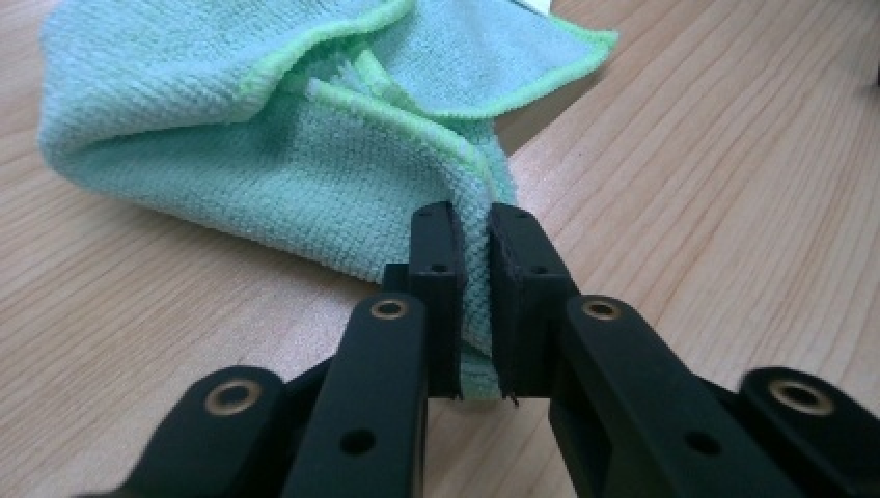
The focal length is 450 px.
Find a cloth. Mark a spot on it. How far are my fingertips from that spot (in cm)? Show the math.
Where the fingertips would meet: at (480, 257), depth: about 11.2 cm
Cloth: at (260, 133), depth: about 10.8 cm
Forward = object depth - fingertip depth = 10.8 - 11.2 = -0.4 cm
Right of the fingertips: about -5.3 cm
Down from the fingertips: about -3.0 cm
Total distance = sqrt(forward^2 + right^2 + down^2) = sqrt((-0.4)^2 + (-5.3)^2 + (-3.0)^2) = 6.1 cm
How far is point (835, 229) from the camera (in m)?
0.15
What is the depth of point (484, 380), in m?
0.10
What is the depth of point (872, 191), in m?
0.16
